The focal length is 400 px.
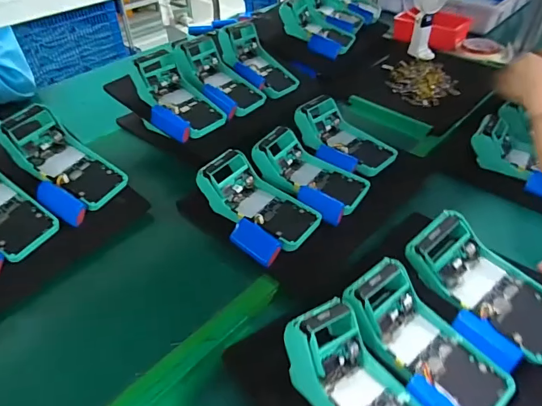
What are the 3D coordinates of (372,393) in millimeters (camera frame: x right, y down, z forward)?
(98, 183, 387)

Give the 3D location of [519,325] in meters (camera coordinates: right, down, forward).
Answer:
(0.264, 0.131, 0.430)

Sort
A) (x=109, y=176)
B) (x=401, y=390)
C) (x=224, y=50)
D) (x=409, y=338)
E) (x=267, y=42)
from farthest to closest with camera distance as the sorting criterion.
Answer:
(x=267, y=42)
(x=224, y=50)
(x=109, y=176)
(x=409, y=338)
(x=401, y=390)

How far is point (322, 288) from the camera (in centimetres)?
48.3

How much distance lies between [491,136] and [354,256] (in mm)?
328

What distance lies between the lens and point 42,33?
2.093 meters

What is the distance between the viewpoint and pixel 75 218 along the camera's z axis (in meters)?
0.536

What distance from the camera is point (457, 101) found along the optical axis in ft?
2.653

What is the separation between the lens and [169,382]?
0.415m

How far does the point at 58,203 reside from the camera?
53.7 centimetres

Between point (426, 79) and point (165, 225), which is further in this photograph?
point (426, 79)

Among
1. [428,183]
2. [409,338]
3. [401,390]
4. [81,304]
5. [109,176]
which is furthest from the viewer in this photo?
[428,183]

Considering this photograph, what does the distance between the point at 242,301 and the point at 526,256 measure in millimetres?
456

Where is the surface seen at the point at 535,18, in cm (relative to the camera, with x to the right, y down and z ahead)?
(58.8, -41.0, 89.6)

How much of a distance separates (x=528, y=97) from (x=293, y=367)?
52.1 cm

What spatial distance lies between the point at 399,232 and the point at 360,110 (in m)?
0.355

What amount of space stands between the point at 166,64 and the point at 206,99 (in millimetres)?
100

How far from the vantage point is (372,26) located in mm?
1029

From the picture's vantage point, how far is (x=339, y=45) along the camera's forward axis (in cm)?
86.9

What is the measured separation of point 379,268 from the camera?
1.436ft

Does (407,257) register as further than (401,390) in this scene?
Yes

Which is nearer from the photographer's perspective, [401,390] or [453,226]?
[401,390]

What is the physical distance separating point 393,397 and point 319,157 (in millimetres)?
371
